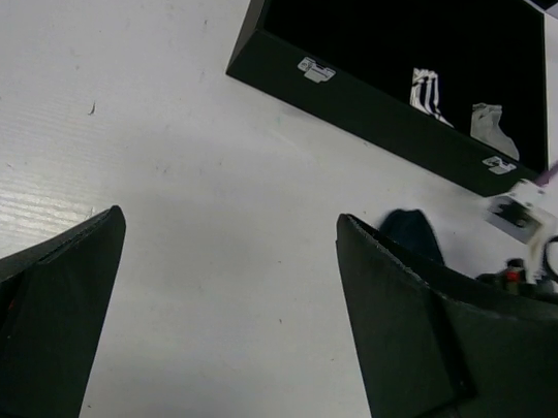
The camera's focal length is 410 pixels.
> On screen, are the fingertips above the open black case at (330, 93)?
no
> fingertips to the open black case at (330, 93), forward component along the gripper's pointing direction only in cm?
21.7
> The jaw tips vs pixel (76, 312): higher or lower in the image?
higher
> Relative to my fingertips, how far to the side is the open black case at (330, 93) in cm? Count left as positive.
-8.2
